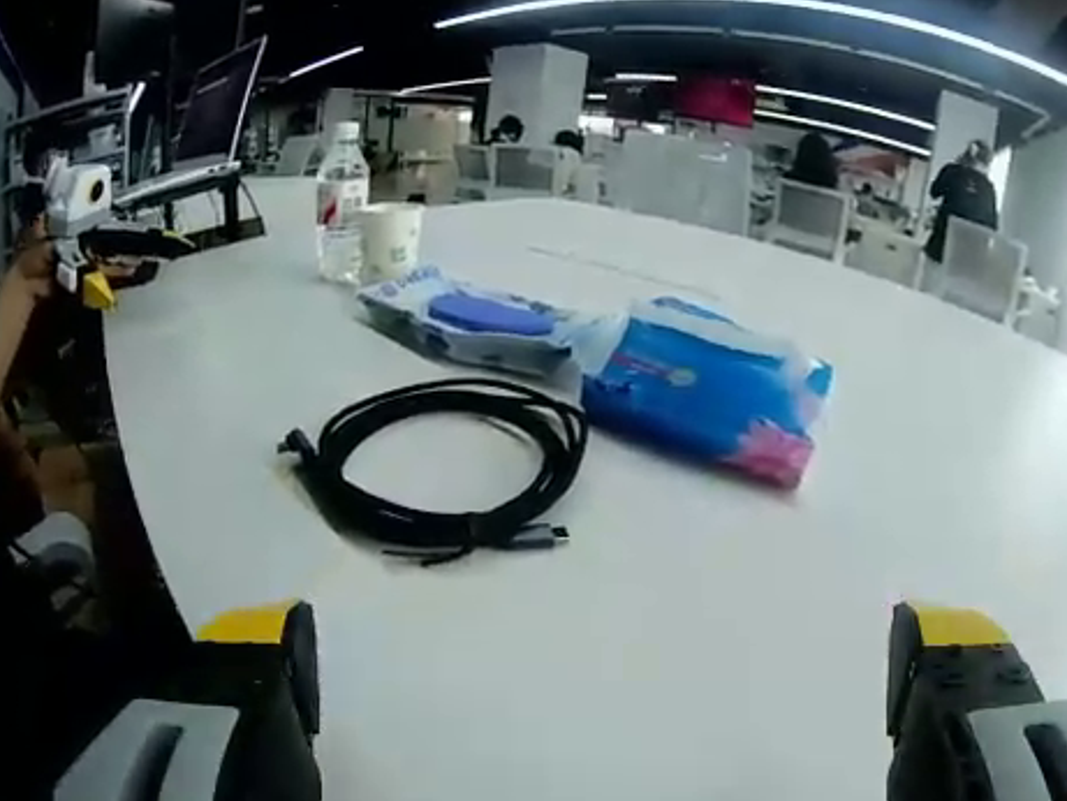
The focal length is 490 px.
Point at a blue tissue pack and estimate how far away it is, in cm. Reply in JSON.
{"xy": [711, 390], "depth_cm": 26.8}
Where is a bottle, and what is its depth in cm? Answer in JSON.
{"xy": [346, 170], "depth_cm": 43.9}
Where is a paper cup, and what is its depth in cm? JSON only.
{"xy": [392, 223], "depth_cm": 43.1}
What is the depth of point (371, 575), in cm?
17.2
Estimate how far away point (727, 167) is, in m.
1.53
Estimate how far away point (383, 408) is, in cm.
26.2
